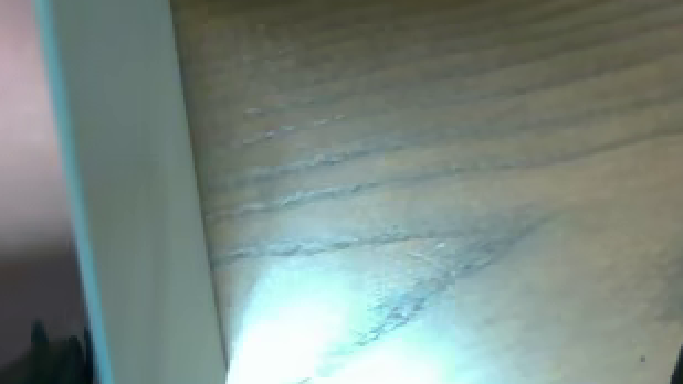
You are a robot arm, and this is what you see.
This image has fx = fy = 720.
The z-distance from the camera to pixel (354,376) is 195 millimeters.
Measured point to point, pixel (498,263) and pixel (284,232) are 57 millimeters apart.
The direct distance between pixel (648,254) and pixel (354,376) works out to 86 millimeters.
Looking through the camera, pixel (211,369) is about 169 millimeters away.
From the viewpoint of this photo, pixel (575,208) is 189 millimeters away.
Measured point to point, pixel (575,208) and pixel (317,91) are 75 millimeters apart.
